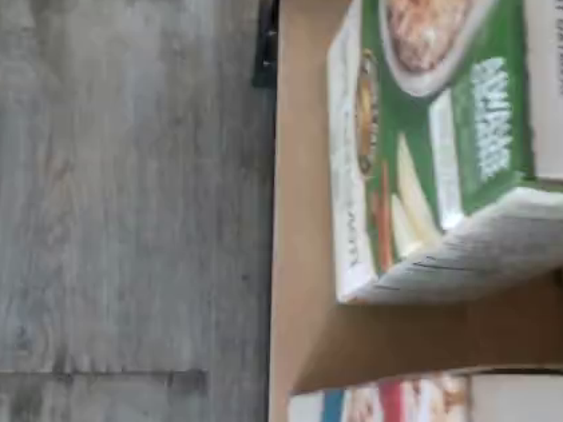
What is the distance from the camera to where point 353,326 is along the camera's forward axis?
374 mm

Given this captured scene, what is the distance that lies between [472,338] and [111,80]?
25.6cm

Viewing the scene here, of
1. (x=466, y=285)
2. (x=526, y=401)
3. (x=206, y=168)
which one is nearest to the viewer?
(x=526, y=401)

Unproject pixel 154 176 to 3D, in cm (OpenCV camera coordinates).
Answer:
(-7.4, -2.0, 46.8)

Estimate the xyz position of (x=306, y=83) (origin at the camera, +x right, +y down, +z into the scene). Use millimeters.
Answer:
(13, -63, 404)

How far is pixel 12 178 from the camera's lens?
0.459 metres

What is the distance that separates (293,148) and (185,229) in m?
0.099

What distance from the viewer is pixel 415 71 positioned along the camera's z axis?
25.2 centimetres

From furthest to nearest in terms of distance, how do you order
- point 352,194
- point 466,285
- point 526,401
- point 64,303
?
point 64,303 → point 352,194 → point 466,285 → point 526,401

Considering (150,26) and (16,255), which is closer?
(16,255)

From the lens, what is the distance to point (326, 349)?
37.0 centimetres

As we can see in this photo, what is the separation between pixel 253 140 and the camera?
0.480 m

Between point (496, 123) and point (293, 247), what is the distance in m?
0.198

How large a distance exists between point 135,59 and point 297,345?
0.700 feet

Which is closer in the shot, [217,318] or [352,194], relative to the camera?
[352,194]

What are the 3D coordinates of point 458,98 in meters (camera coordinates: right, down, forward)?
(0.047, -0.030, 0.217)

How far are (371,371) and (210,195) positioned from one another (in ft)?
0.505

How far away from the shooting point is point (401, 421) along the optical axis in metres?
0.201

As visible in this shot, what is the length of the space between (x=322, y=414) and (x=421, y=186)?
0.092 meters

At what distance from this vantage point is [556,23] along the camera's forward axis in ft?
0.637

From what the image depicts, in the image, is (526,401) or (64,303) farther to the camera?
(64,303)

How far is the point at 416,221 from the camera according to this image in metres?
0.252

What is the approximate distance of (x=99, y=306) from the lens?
0.444 m
